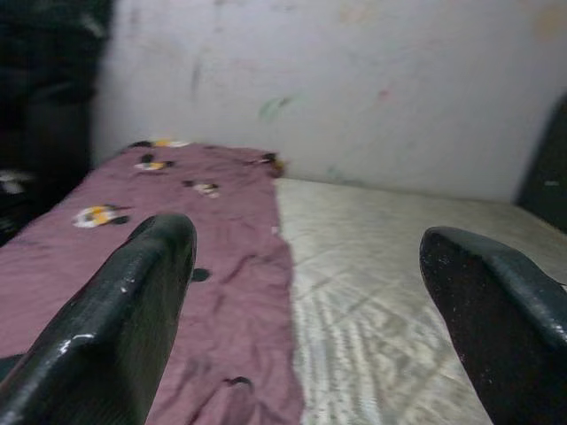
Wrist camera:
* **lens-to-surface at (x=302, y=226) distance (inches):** 43
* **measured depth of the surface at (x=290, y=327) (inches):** 25
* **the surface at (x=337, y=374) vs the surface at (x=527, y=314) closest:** surface at (x=527, y=314)
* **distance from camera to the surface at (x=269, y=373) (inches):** 21
